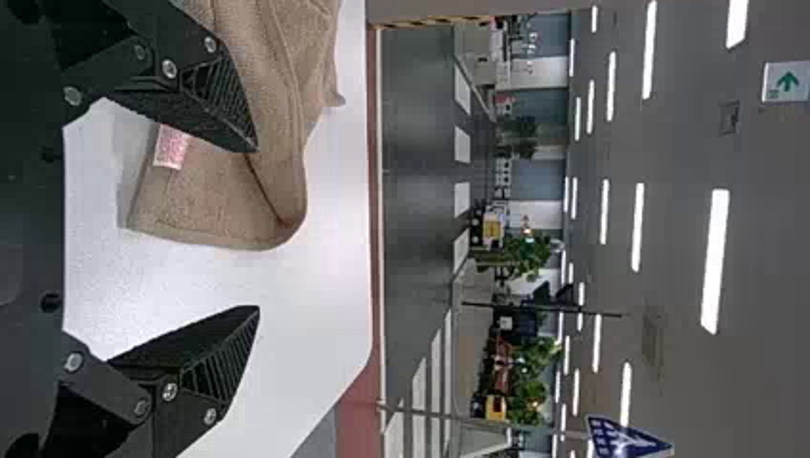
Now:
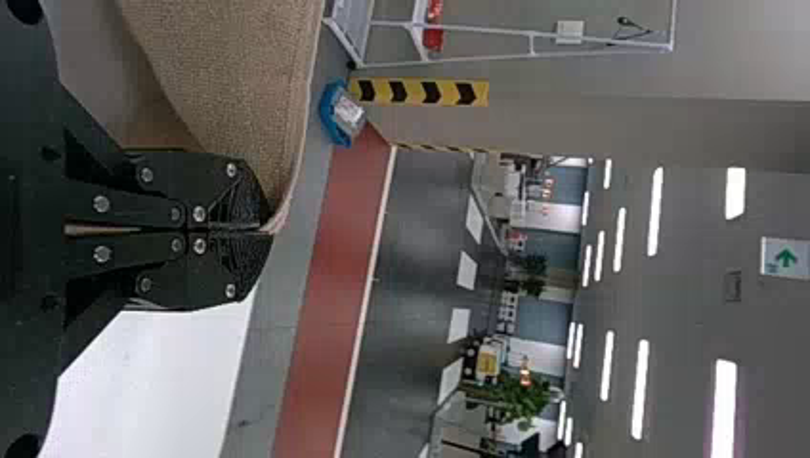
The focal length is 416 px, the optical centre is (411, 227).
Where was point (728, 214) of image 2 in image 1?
[729, 42]
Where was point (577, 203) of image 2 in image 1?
[563, 53]
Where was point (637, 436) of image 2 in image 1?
[635, 267]
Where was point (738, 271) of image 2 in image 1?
[736, 102]
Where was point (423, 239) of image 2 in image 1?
[419, 122]
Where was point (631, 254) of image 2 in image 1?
[623, 100]
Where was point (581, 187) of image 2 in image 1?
[566, 35]
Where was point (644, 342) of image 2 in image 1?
[641, 184]
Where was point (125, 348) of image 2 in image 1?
[315, 279]
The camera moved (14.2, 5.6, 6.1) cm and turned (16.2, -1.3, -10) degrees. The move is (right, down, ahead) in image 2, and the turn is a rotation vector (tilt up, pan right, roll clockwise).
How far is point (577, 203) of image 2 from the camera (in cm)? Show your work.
In image 1: (563, 53)
Lens distortion: small
Without the rotation = (563, 53) rotated by (-16.2, 1.3, 10) degrees = (580, 206)
Shift in x = 580 − 577 = 3 px, too small to triangulate
Estimated depth ≈ 1420.5 cm
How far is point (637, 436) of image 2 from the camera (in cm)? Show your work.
In image 1: (635, 267)
Lens distortion: small
Without the rotation = (635, 267) rotated by (-16.2, 1.3, 10) degrees = (645, 438)
Shift in x = 645 − 637 = 8 px, too small to triangulate
Estimated depth ≈ 524.0 cm
